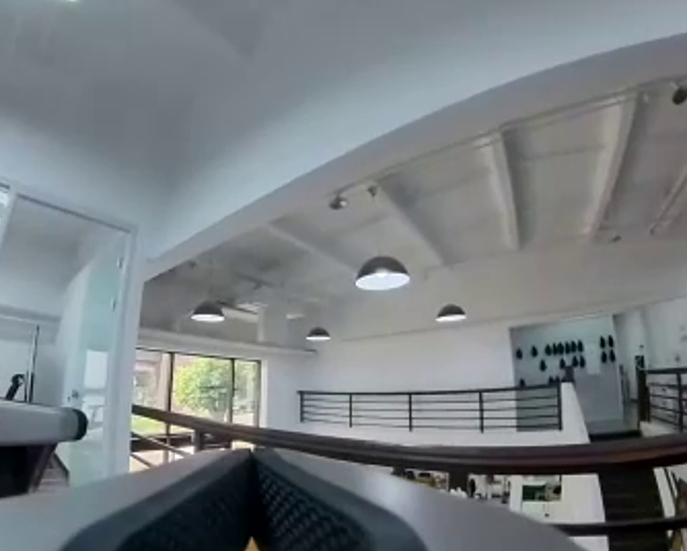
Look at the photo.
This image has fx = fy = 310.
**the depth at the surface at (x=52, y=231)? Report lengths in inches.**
64.6

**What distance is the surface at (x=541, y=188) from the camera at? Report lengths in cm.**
441.1

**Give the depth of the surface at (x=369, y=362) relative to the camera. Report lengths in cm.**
674.5

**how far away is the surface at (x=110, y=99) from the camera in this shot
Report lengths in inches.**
77.3

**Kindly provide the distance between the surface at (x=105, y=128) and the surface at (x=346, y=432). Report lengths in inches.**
262.7

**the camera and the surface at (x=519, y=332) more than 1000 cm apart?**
no

